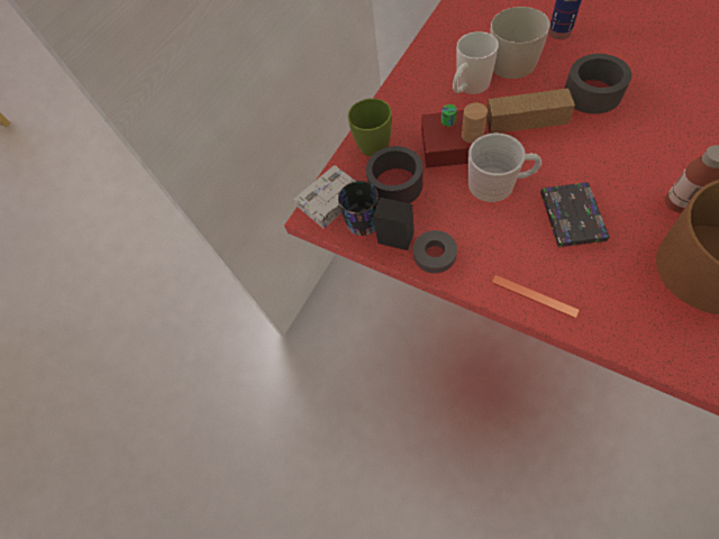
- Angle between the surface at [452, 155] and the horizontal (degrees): 89
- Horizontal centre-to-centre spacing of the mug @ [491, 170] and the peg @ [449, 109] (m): 0.133
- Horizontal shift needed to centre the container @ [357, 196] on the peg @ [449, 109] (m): 0.238
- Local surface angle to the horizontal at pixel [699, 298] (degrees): 86
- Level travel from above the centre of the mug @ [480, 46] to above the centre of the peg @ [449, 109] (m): 0.152
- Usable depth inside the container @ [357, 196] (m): 0.063
